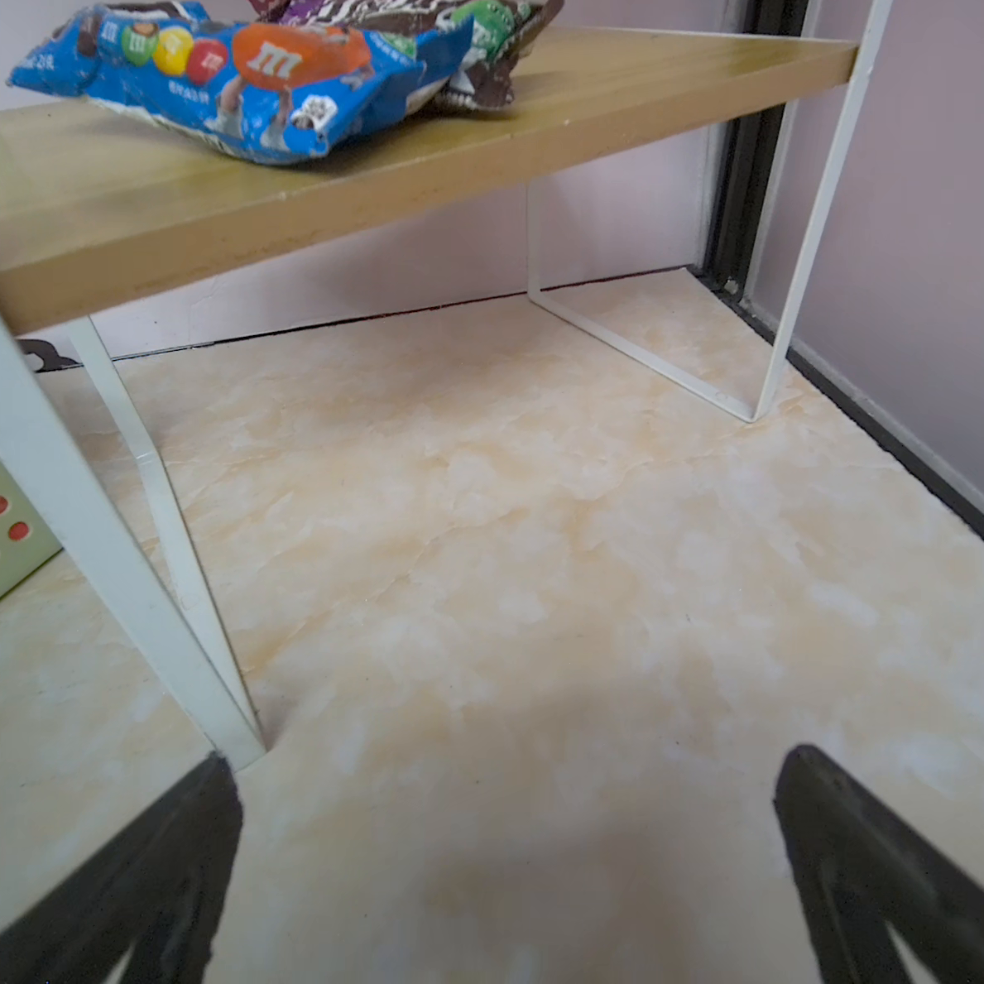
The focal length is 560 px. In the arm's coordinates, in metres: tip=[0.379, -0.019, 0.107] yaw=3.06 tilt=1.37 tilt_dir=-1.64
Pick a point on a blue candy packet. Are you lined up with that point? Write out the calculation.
Blue candy packet: pixel (262, 88)
Going straight down, the gripper lands at: (527, 947)
Error right in the picture: about -0.045 m
Error up in the picture: about 0.102 m
Picture right, in the arm's axes = (cos(yaw), sin(yaw)) = (cos(3.06), sin(3.06)) = (-0.997, 0.082)
Picture up, in the arm's axes = (-sin(yaw), cos(yaw)) = (-0.082, -0.997)
Move = error right * picture right + error up * picture up = -0.045 * (-0.997, 0.082) + 0.102 * (-0.082, -0.997) = (0.037, -0.105) m
Goal = tip + move = (0.379, -0.019) + (0.037, -0.105) = (0.416, -0.124) m
Distance to move = sqrt(0.037^2 + (-0.105)^2) = 0.111 m
Lined up (within 0.02 m)? 0.111 >= 0.02, so no
